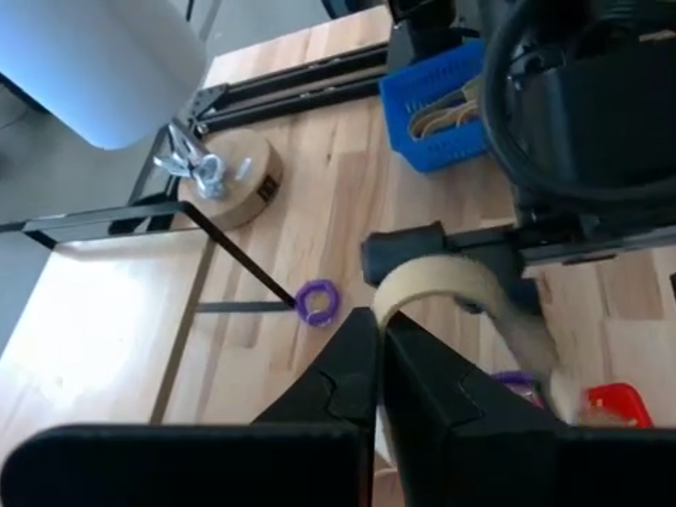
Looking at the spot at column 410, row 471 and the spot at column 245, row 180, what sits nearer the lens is the spot at column 410, row 471.
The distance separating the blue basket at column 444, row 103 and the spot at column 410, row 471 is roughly four hundred eighty-six millimetres.
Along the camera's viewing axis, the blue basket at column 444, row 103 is five hundred seven millimetres out.
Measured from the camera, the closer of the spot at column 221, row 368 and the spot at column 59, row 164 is the spot at column 221, row 368.
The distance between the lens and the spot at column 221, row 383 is four hundred sixty-four millimetres.
